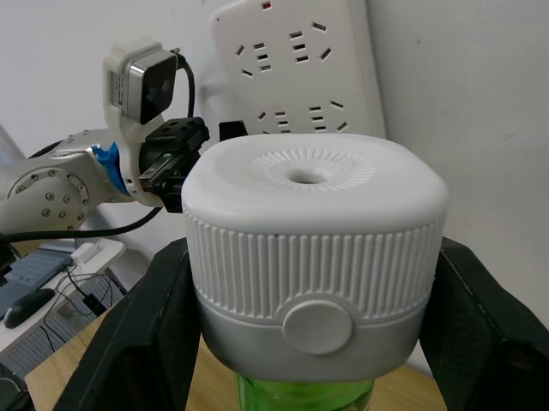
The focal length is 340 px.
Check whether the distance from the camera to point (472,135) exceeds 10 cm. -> yep
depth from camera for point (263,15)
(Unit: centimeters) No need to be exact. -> 19 cm or so.
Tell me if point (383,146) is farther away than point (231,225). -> yep
